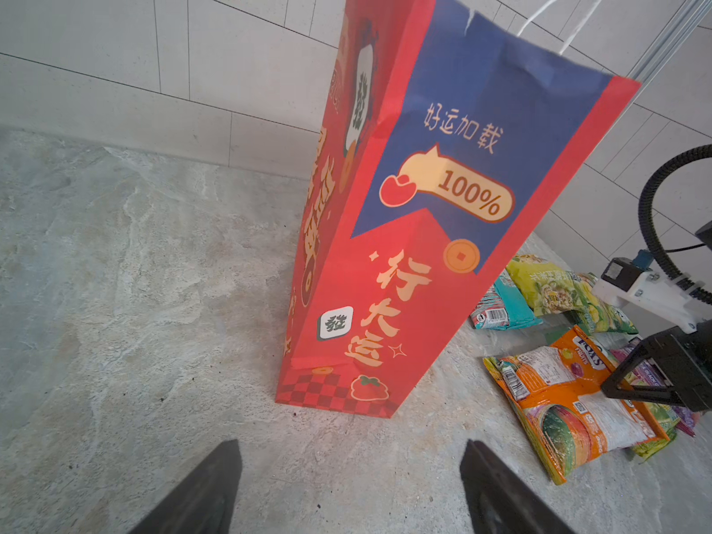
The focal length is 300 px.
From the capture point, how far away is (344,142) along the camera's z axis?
15.7 cm

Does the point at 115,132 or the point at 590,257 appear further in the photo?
the point at 590,257

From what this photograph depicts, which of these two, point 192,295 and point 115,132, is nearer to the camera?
point 192,295

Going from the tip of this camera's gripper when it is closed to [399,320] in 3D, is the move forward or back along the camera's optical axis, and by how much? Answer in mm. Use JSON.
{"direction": "forward", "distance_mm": 95}

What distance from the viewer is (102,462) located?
188mm

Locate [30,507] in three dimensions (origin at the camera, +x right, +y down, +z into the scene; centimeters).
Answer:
(-18.7, 13.0, 16.5)

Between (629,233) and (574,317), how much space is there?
0.34 m

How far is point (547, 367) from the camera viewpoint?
380 millimetres

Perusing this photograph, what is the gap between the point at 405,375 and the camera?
0.742 feet

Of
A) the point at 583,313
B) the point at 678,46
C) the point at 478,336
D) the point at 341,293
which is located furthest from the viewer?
the point at 678,46

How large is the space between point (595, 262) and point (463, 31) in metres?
0.86

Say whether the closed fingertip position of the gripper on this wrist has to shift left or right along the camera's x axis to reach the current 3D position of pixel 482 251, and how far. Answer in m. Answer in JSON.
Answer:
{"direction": "right", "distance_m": 0.065}

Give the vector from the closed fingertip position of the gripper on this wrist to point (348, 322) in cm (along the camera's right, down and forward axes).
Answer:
(-0.5, -2.0, 9.6)

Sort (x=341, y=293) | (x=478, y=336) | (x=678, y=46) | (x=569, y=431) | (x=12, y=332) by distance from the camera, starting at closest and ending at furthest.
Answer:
(x=341, y=293) < (x=12, y=332) < (x=569, y=431) < (x=478, y=336) < (x=678, y=46)

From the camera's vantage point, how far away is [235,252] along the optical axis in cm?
35.5

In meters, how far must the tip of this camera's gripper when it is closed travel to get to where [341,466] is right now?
0.17

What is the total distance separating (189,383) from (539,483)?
0.33 m

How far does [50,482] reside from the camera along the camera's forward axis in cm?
17.4

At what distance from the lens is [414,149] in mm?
125

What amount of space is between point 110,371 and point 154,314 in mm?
56

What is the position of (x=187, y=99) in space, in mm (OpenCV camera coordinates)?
(-252, -234, 451)

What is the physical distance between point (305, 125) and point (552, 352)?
515 mm

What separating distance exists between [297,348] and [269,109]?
1.406 ft

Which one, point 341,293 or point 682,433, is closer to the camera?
point 341,293

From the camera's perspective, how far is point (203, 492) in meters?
0.07

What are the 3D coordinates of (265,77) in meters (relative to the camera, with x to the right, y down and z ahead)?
(-0.140, -0.274, 0.471)

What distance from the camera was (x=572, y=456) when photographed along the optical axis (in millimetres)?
293
